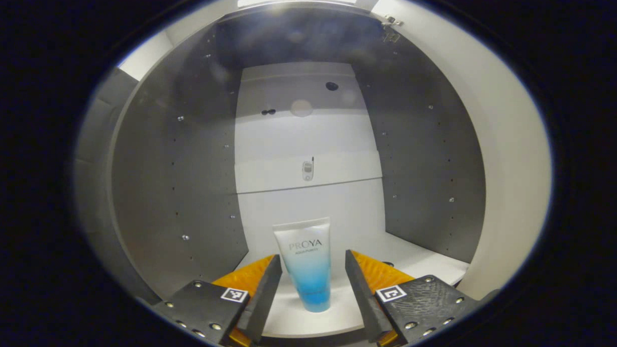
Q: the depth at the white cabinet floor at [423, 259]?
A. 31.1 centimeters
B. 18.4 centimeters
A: B
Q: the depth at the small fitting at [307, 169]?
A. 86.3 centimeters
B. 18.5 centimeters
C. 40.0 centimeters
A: C
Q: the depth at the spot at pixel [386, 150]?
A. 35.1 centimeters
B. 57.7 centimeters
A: A
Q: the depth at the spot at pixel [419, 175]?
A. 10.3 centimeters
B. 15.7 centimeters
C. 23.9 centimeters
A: C
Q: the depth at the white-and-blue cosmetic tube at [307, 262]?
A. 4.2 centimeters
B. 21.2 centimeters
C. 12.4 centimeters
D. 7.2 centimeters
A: C
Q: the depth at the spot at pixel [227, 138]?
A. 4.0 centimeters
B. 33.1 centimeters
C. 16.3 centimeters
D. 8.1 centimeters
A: B
